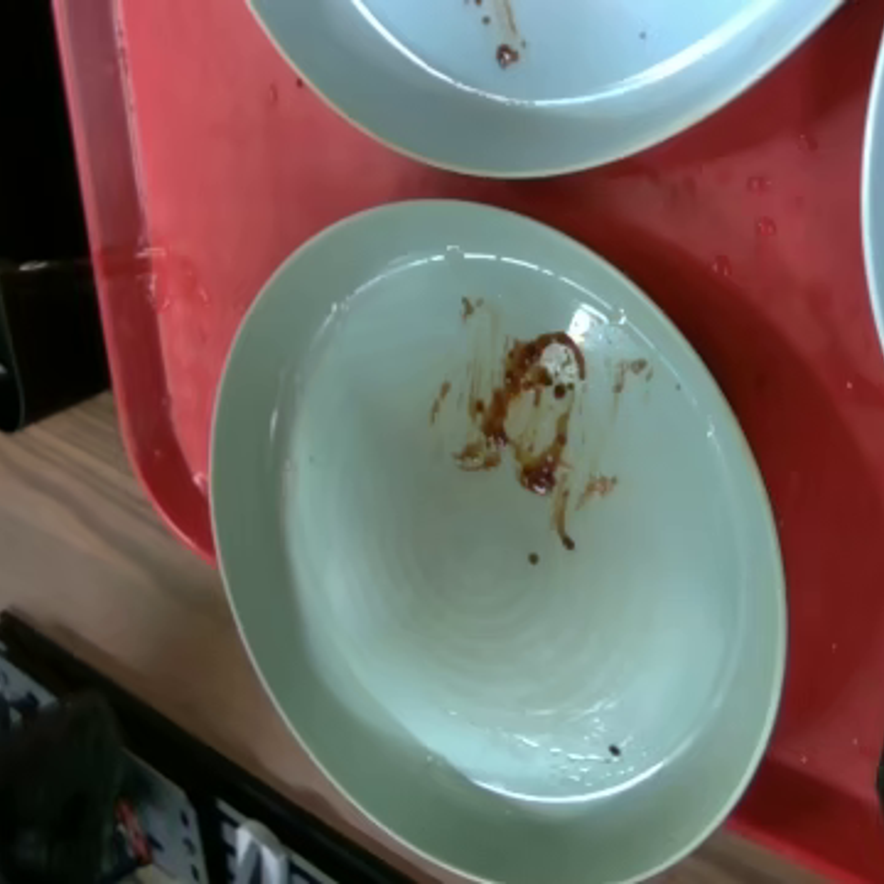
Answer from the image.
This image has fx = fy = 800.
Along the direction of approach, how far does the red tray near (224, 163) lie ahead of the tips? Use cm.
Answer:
about 19.9 centimetres
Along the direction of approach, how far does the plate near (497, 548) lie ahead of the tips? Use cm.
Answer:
about 11.5 centimetres
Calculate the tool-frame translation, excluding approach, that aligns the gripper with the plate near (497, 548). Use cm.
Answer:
0.1 centimetres to the left / 4.7 centimetres down
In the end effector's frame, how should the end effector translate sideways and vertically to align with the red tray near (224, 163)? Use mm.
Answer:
90 millimetres to the left / 46 millimetres up
